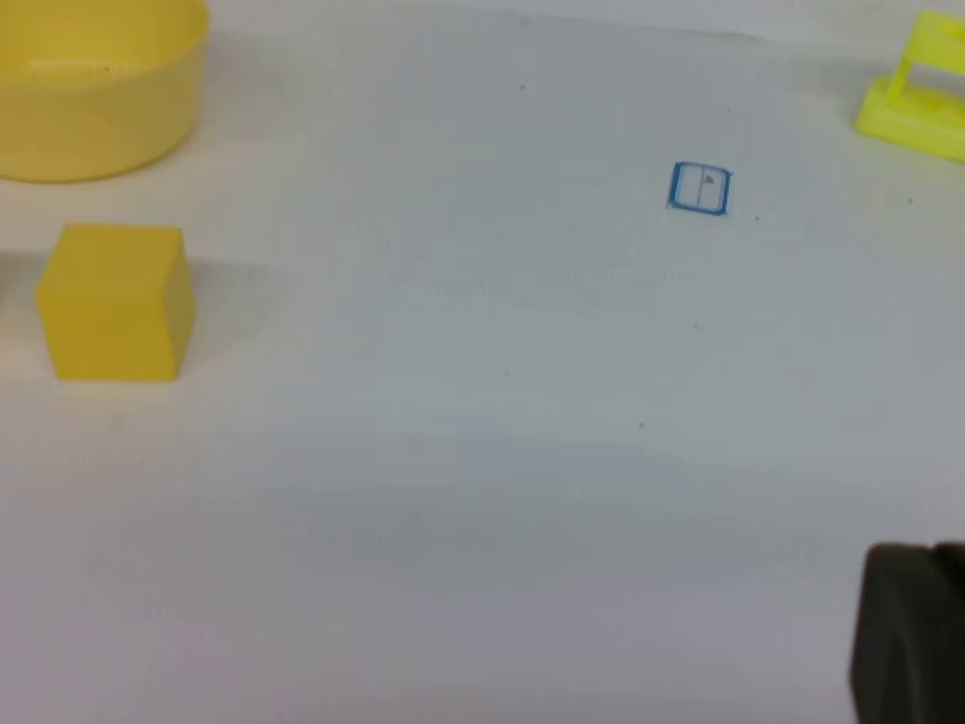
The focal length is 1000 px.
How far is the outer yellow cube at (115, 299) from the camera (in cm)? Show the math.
True span ≈ 4.9 cm
Opposite edges: (115, 225), (115, 379)
Span in pixels = 379 - 225 = 154 px
Distance from the camera = focal length · true span / span in pixels = 1000 · 4.9 / 154 = 31.8 cm
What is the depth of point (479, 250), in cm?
40.2
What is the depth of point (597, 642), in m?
0.278
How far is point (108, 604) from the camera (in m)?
0.270
